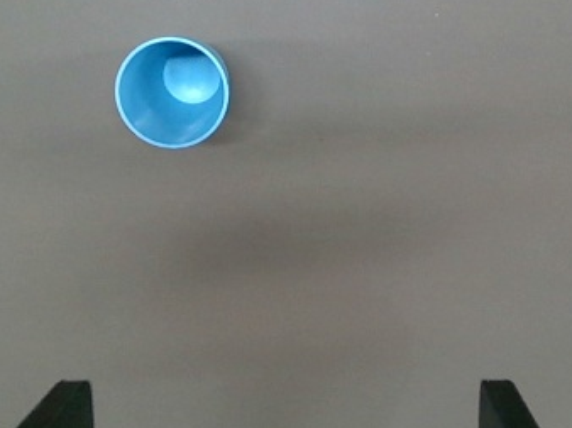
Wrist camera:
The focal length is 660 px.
How far are the fingers' ends from the small grey-blue plastic cup?
43 cm.
